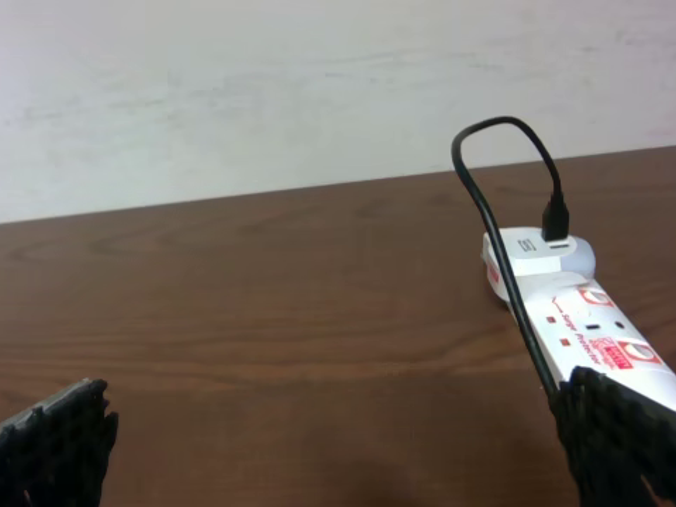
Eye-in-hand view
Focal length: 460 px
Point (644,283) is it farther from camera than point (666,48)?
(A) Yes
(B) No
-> B
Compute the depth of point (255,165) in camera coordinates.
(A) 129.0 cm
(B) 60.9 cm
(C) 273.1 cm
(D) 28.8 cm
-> B
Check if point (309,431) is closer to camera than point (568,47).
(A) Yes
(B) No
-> A
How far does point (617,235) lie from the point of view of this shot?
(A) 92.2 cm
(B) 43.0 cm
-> B
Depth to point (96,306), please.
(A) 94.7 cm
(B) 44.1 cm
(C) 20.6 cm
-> B
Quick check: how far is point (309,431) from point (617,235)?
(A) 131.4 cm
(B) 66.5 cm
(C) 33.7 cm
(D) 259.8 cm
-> C
